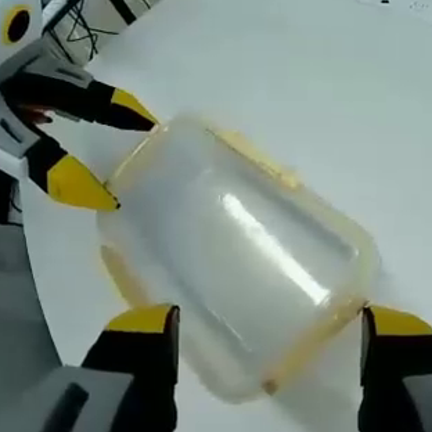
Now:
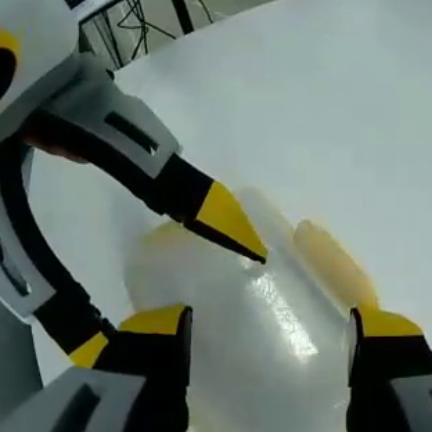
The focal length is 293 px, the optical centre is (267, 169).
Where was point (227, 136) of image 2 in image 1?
[176, 93]
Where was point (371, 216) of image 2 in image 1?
[313, 118]
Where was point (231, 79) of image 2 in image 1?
[173, 48]
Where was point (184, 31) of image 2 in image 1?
[128, 22]
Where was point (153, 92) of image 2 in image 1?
[108, 81]
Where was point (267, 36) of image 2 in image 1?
[200, 3]
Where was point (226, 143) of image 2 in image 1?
[176, 99]
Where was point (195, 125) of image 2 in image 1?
[148, 94]
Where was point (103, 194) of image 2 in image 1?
hidden
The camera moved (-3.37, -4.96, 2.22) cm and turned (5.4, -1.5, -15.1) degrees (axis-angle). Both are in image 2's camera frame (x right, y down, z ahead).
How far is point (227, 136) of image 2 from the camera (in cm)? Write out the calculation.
Match in image 1: (176, 93)
Lens distortion: too large to triangulate
Estimated depth ≈ 33.3 cm
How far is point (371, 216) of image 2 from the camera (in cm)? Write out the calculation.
Match in image 1: (313, 118)
Lens distortion: too large to triangulate
Estimated depth ≈ 23.9 cm
